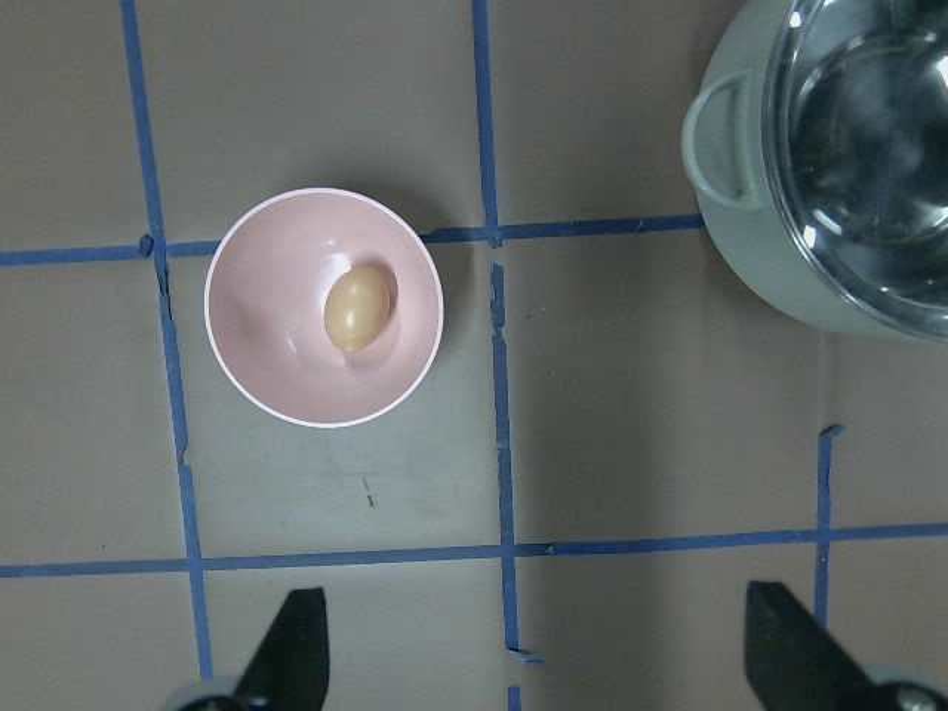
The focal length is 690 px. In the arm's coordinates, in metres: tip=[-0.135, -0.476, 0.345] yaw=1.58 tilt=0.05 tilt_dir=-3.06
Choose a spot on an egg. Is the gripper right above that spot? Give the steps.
Egg: pixel (360, 299)
Spot straight below the gripper: (500, 405)
Error right in the picture ≈ -0.092 m
Error up in the picture ≈ 0.079 m
Picture right, in the arm's axes = (cos(yaw), sin(yaw)) = (cos(1.58), sin(1.58)) = (-0.009, 1.000)
Picture up, in the arm's axes = (-sin(yaw), cos(yaw)) = (-1.000, -0.009)
Move = error right · picture right + error up · picture up = -0.092 · (-0.009, 1.000) + 0.079 · (-1.000, -0.009) = (-0.078, -0.093) m
Goal = tip + move = (-0.135, -0.476) + (-0.078, -0.093) = (-0.213, -0.569) m
Length of the move = √((-0.078)² + (-0.093)²) = 0.121 m
Lined up (within 0.02 m)? 0.121 ≥ 0.02, so no
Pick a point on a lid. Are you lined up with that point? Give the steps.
Lid: pixel (856, 74)
Spot straight below the gripper: (500, 405)
Error right in the picture ≈ 0.225 m
Error up in the picture ≈ 0.214 m
Picture right, in the arm's axes = (cos(yaw), sin(yaw)) = (cos(1.58), sin(1.58)) = (-0.009, 1.000)
Picture up, in the arm's axes = (-sin(yaw), cos(yaw)) = (-1.000, -0.009)
Move = error right · picture right + error up · picture up = 0.225 · (-0.009, 1.000) + 0.214 · (-1.000, -0.009) = (-0.216, 0.223) m
Goal = tip + move = (-0.135, -0.476) + (-0.216, 0.223) = (-0.351, -0.253) m
Length of the move = √((-0.216)² + 0.223²) = 0.310 m
Lined up (within 0.02 m)? 0.310 ≥ 0.02, so no
